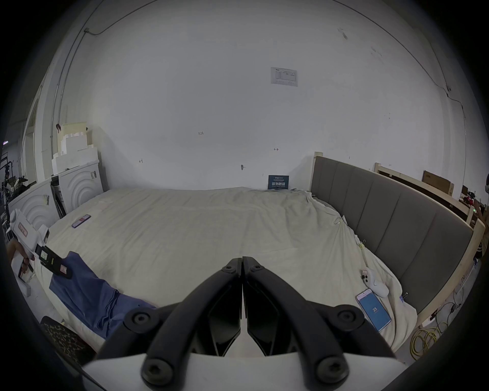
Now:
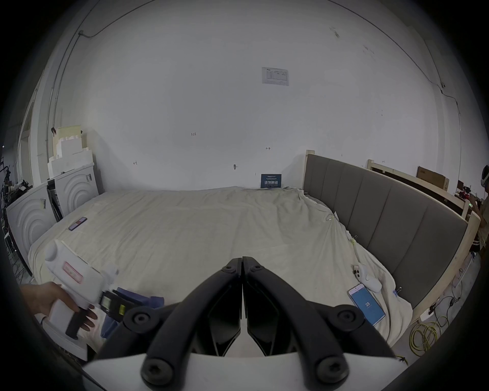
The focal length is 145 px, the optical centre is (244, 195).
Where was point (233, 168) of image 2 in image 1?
[240, 168]
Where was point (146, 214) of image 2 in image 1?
[151, 213]
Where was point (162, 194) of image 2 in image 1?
[168, 193]
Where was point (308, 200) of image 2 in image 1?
[316, 203]
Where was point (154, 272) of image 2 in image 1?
[159, 273]
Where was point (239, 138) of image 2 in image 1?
[247, 139]
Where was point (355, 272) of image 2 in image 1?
[363, 277]
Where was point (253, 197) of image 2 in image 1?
[261, 199]
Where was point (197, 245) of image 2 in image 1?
[204, 246]
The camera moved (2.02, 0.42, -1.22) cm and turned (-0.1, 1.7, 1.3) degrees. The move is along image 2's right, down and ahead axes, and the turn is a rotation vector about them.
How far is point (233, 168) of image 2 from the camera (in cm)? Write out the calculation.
Same point in image 1: (240, 168)
Lens distortion: small
Corrected for the turn = (240, 168) rotated by (0.1, -1.7, -1.3) degrees = (235, 168)
Parallax in x = 235 - 233 = 2 px, too small to triangulate
Depth by eye ≈ 118.9 cm
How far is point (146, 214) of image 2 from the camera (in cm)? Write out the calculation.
Same point in image 1: (151, 213)
Lens distortion: too large to triangulate
Depth by eye ≈ 72.3 cm
